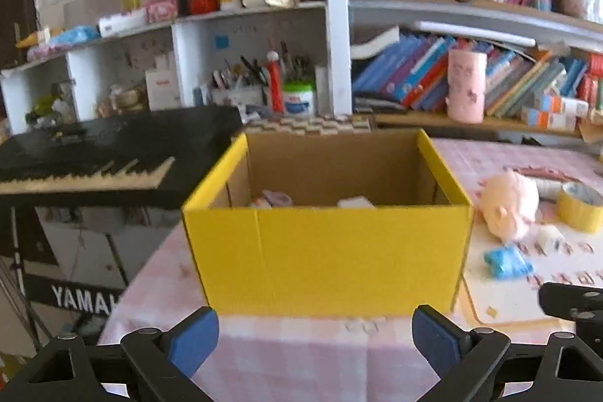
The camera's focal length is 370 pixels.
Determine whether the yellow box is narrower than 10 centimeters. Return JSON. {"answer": false}
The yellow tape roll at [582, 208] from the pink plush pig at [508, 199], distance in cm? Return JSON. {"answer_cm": 15.0}
